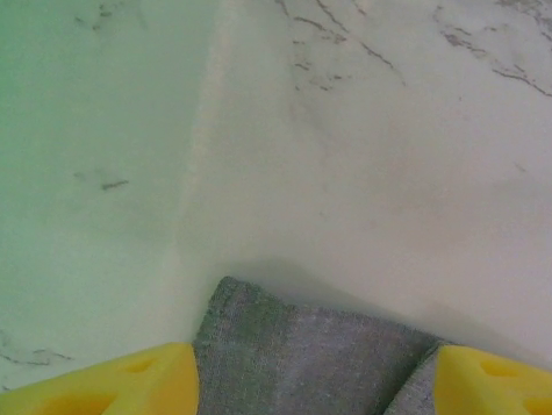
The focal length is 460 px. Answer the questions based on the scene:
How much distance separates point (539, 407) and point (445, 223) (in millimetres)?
50

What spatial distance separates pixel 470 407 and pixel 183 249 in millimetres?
74

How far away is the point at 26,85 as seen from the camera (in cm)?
11.0

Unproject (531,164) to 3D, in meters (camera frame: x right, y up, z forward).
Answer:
(0.060, 0.010, 0.103)

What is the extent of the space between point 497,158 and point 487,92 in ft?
0.051

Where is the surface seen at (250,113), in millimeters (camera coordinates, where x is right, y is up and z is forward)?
(-6, 22, 107)

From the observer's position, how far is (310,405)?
0.392ft

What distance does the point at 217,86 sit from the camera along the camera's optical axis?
4.17 inches

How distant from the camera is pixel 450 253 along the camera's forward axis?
110mm

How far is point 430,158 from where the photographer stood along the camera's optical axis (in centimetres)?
10.5

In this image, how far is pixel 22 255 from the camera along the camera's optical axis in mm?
120

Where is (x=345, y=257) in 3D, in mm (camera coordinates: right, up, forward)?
(17, -12, 112)

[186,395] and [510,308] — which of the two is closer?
[186,395]

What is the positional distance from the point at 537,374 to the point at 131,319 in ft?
0.313

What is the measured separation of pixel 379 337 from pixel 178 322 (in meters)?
0.053

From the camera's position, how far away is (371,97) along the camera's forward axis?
4.06 inches

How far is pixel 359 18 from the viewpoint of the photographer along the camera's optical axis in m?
0.100

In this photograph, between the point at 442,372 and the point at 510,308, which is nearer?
the point at 442,372

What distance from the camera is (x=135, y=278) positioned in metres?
0.118

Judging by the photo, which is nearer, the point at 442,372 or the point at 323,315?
the point at 442,372

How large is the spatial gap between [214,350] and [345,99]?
7.1 centimetres
